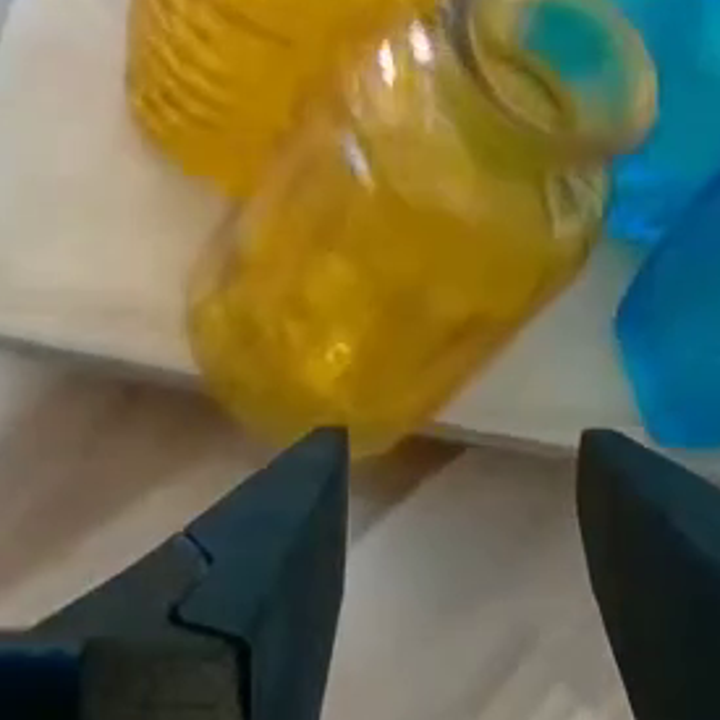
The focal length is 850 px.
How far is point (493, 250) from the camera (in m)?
0.15
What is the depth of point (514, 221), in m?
0.15
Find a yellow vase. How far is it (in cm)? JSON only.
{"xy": [394, 234], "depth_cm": 15.0}
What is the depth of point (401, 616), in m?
0.24
